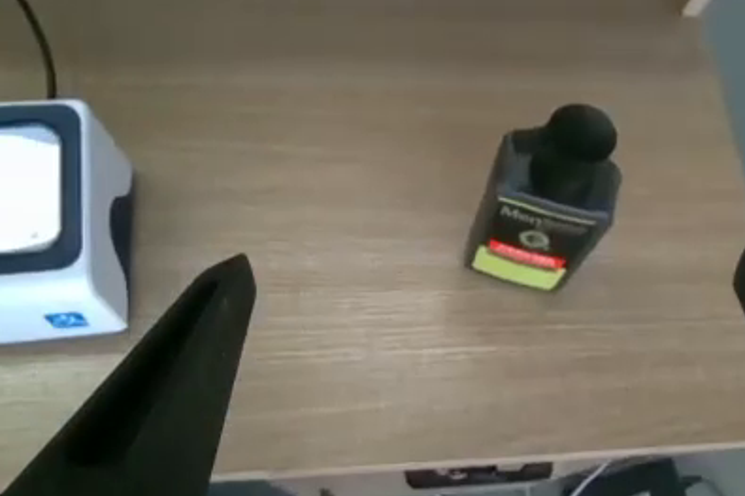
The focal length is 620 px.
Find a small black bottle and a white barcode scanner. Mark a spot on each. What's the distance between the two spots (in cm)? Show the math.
Small black bottle: at (546, 212), depth ≈ 30.7 cm
White barcode scanner: at (2, 212), depth ≈ 30.4 cm
Difference in the image plane ≈ 27.1 cm
Depth difference = 30.7 − 30.4 = 0.3 cm
Total distance = √(difference in the image plane² + depth difference²) = √(27.1² + 0.3²) = 27.1 cm
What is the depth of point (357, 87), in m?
0.437
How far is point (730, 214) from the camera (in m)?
0.446
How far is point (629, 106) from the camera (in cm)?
46.5
